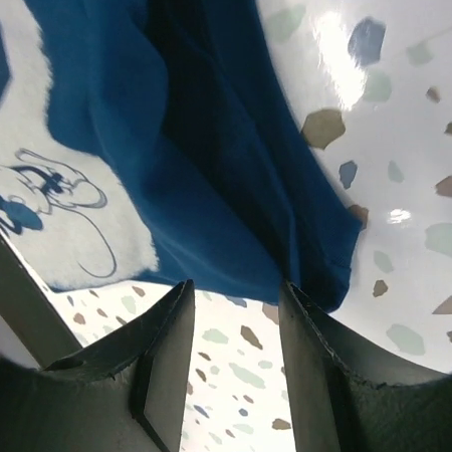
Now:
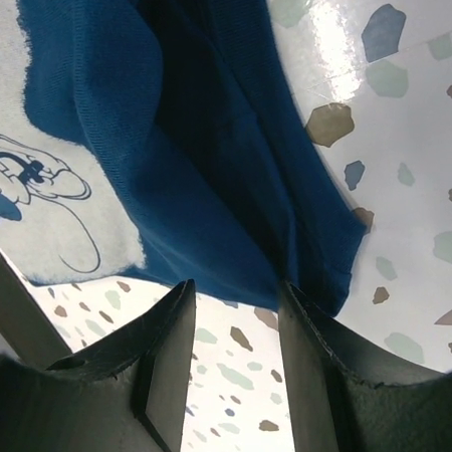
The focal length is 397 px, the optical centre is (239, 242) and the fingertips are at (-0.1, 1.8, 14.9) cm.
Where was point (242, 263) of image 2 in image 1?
[248, 260]
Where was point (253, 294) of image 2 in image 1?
[259, 289]
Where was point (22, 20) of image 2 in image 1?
[43, 47]
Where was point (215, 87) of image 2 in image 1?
[217, 99]
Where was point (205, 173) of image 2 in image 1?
[211, 178]
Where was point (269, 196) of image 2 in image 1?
[271, 197]
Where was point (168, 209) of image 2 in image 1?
[179, 211]
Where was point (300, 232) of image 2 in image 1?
[300, 231]
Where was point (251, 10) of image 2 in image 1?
[247, 29]
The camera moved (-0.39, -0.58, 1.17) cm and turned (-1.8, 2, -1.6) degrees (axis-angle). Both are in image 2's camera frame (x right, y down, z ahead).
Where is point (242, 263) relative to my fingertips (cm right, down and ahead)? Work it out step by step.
Match in image 1: (248, 260)
Lens distortion: small
With the camera's turn undone = (248, 260) rotated by (1.8, -2, 1.6) degrees = (234, 248)
Parallax in y = 248 - 263 = -15 px
Pixels from centre = 248 - 242 = 6 px
Depth = (focal length · move down - pixels from centre · move ahead) / parallax = (397 · (-0.58) - 6 · 1.17) / (-15) = (-230.26 - 7.02) / (-15) = -237.28 / (-15) = 15.8 cm
Right of the camera = (x - centre x) · depth / focal length = (242 - 239) · 15.8 / 397 = 0.1 cm
Down from the camera = (y - centre y) · depth / focal length = (263 - 242) · 15.8 / 397 = 0.8 cm
From the fingertips = (right, down, depth) - fingertips = (0.1, 0.8, 15.8) - (-0.1, 1.8, 14.9) = (0.2, -1.0, 0.9) cm
Between the fingers? maybe
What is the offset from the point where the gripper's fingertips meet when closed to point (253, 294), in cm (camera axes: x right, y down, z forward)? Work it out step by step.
Match in image 1: (259, 289)
Lens distortion: small
With the camera's turn undone = (259, 289) rotated by (1.8, -2, 1.6) degrees = (244, 277)
Parallax in y = 277 - 294 = -17 px
Pixels from centre = 277 - 242 = 35 px
Depth = (focal length · move down - pixels from centre · move ahead) / parallax = (397 · (-0.58) - 35 · 1.17) / (-17) = (-230.26 - 40.95) / (-17) = -271.21 / (-17) = 16.0 cm
Right of the camera = (x - centre x) · depth / focal length = (253 - 239) · 16.0 / 397 = 0.6 cm
Down from the camera = (y - centre y) · depth / focal length = (294 - 242) · 16.0 / 397 = 2.1 cm
From the fingertips = (right, down, depth) - fingertips = (0.6, 2.1, 16.0) - (-0.1, 1.8, 14.9) = (0.7, 0.3, 1.1) cm
Between the fingers? yes
